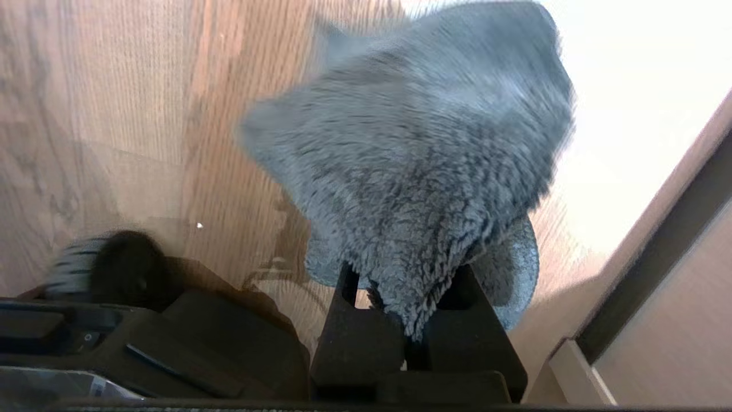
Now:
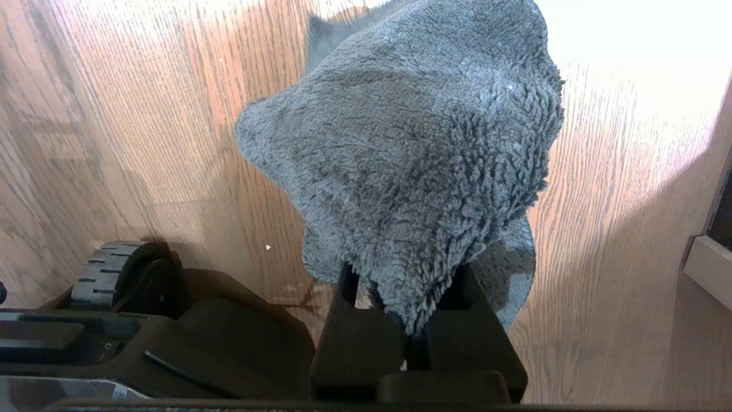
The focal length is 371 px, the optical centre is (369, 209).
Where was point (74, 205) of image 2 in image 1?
out of view
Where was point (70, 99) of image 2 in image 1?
out of view
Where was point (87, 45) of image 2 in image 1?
out of view
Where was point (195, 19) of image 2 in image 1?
out of view
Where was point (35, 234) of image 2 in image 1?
out of view
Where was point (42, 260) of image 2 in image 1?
out of view
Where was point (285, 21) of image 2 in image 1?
out of view
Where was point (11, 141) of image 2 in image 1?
out of view
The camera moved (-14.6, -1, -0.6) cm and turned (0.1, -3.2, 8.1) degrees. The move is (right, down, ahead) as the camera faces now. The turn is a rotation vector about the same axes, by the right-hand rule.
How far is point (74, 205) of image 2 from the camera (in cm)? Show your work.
In image 1: out of view, so can't triangulate
Depth ≈ 50.1 cm
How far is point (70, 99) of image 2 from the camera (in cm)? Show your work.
In image 1: out of view, so can't triangulate
Depth ≈ 43.7 cm
